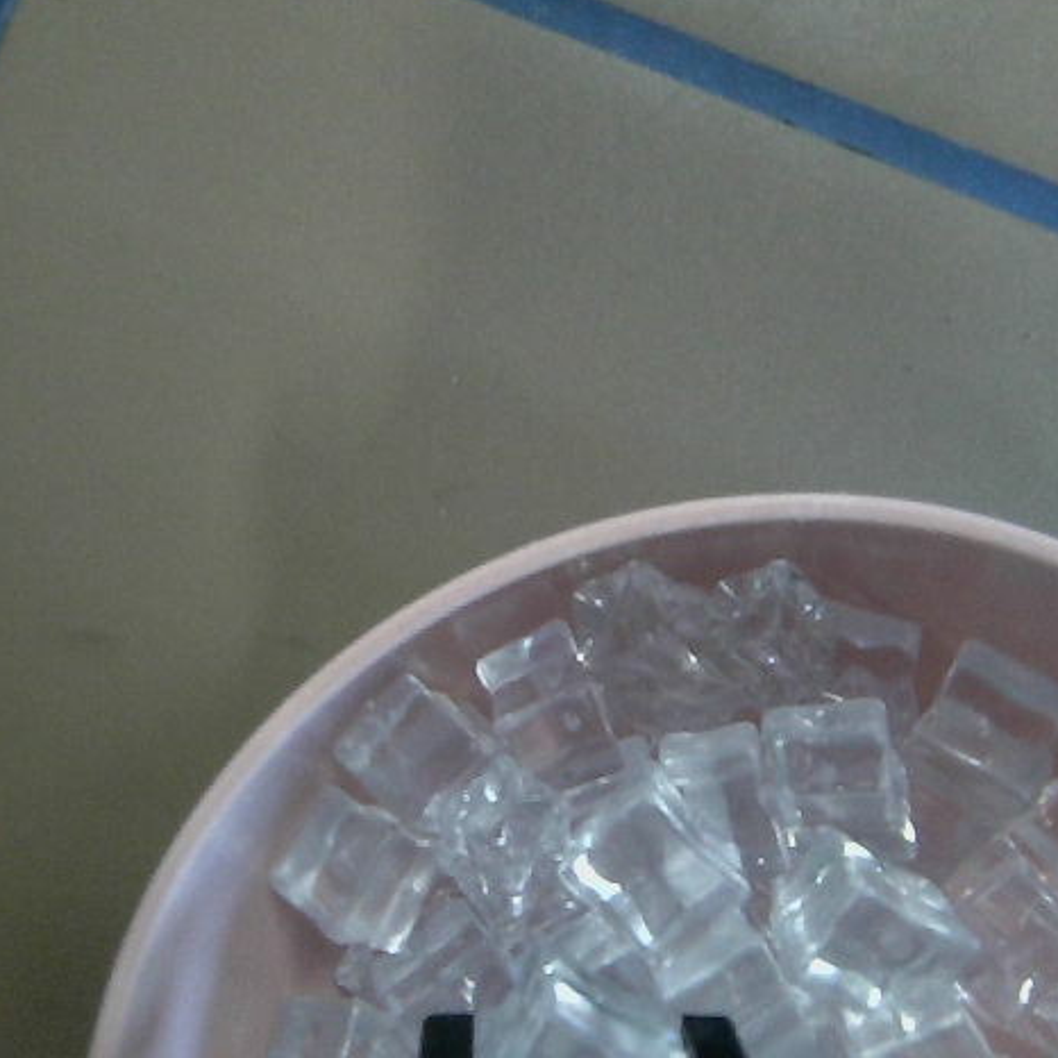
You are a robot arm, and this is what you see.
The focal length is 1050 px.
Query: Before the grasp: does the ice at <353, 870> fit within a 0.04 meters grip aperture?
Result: Yes
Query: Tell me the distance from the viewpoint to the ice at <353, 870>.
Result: 19.8 centimeters
